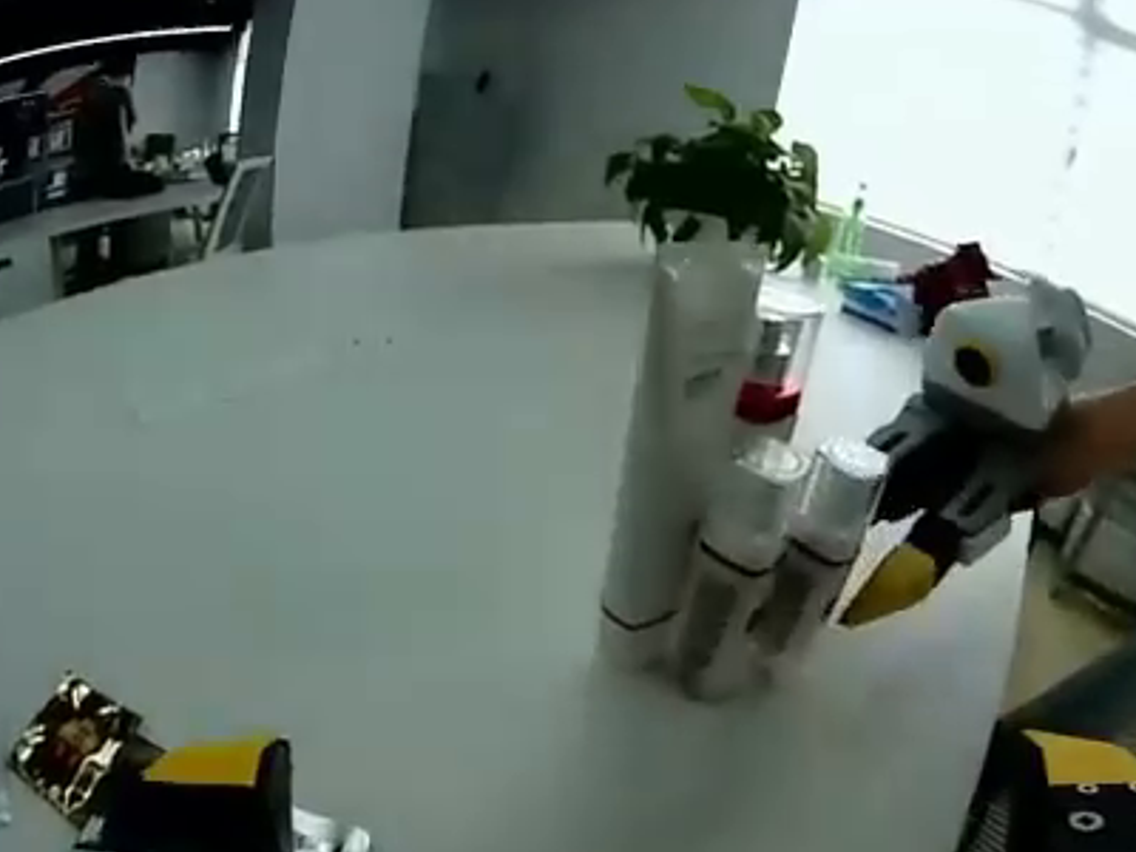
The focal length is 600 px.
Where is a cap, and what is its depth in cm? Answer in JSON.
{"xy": [844, 487], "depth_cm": 22.1}
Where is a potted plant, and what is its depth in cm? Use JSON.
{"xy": [725, 197], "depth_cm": 89.1}
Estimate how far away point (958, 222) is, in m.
1.994
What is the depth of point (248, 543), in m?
0.284
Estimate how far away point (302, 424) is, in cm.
40.0
